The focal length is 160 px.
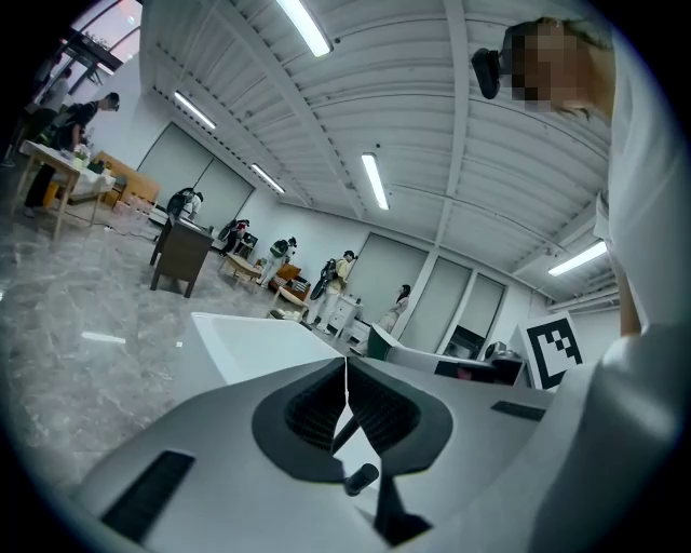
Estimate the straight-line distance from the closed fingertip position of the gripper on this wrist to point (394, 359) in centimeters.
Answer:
6.9

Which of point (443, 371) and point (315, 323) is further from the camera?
point (315, 323)

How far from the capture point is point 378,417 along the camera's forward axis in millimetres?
80

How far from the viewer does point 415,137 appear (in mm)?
1539

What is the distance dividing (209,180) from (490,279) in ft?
25.278

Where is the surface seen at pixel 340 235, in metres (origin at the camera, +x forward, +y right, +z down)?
(4.408, -0.110, -1.158)

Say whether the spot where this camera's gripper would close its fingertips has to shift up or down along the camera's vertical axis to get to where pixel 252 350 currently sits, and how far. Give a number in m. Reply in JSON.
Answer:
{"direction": "down", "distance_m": 0.243}

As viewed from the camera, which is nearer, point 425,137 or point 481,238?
point 425,137

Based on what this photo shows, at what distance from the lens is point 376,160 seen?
1.857 meters

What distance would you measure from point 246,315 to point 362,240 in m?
3.189

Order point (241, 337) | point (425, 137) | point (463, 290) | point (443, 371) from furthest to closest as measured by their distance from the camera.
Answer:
point (463, 290) → point (425, 137) → point (241, 337) → point (443, 371)

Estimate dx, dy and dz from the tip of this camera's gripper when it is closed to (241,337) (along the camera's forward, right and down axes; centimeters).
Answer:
(50.8, -45.7, 20.6)

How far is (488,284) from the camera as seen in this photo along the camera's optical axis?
2.847 metres

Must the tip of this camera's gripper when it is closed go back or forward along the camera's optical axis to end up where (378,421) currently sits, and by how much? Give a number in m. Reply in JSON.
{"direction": "back", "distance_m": 0.031}

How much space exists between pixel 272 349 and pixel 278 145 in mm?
3971

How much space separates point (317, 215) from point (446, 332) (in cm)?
464.2

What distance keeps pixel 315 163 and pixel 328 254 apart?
2.274m

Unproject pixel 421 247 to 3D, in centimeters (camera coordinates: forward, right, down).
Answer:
(356.5, 179.5, -70.2)

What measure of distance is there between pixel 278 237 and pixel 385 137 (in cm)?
437.9

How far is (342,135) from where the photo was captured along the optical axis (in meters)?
2.002

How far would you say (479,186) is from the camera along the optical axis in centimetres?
162.9

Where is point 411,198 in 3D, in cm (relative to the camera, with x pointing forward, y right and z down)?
(268.0, 122.7, -145.8)

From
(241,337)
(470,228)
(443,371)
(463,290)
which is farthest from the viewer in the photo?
(463,290)

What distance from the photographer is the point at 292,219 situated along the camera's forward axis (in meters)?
5.085

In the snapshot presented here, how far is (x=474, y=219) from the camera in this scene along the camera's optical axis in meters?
2.214

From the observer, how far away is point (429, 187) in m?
2.208

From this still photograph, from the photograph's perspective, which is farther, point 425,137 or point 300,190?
point 300,190
